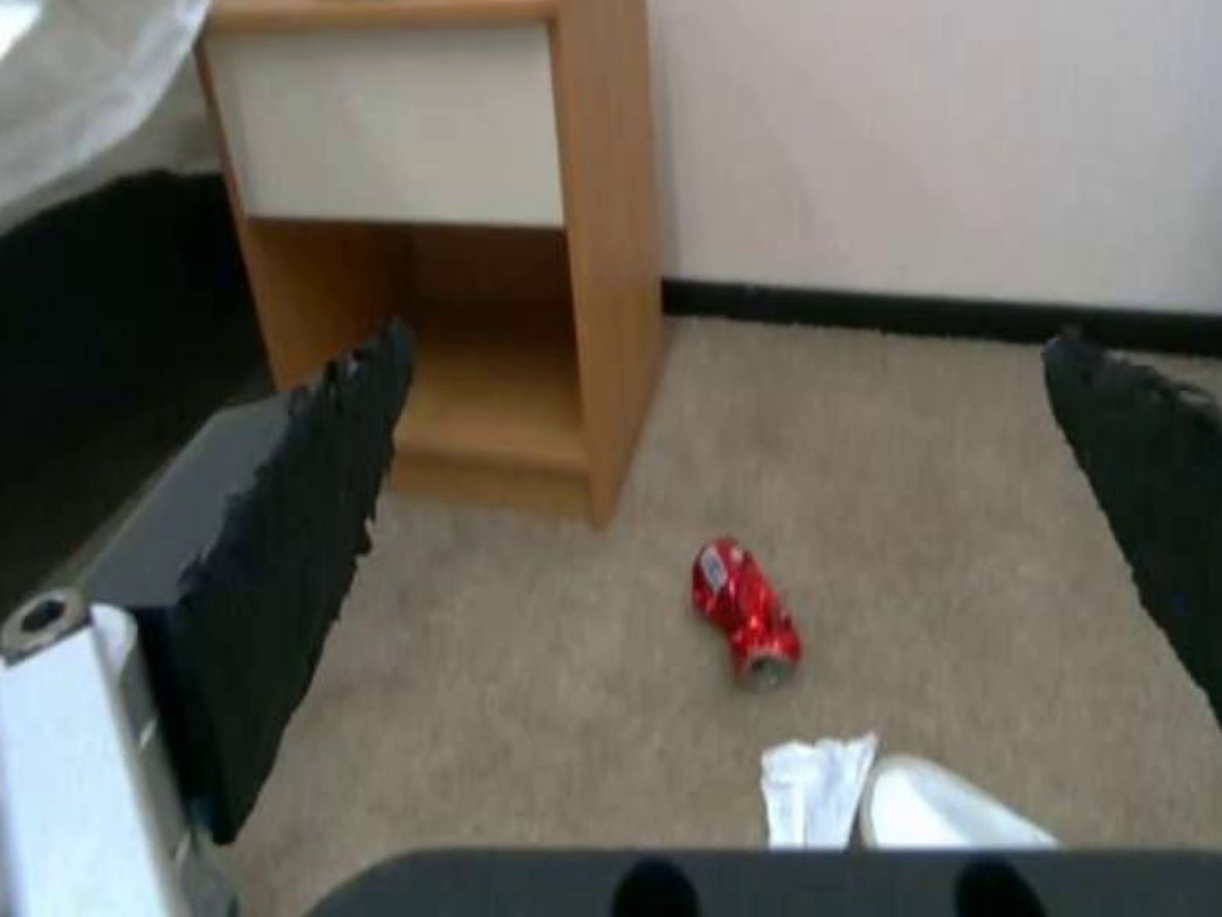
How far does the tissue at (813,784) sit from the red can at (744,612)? 13.4 centimetres
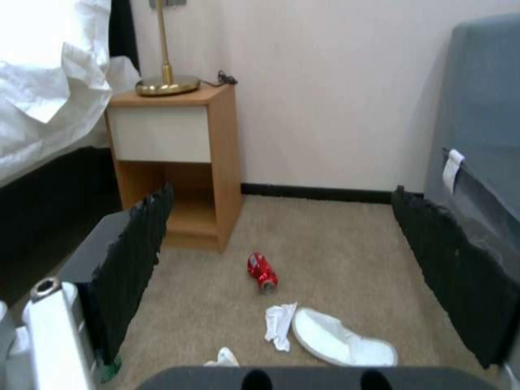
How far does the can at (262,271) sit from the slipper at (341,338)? 29.1 centimetres
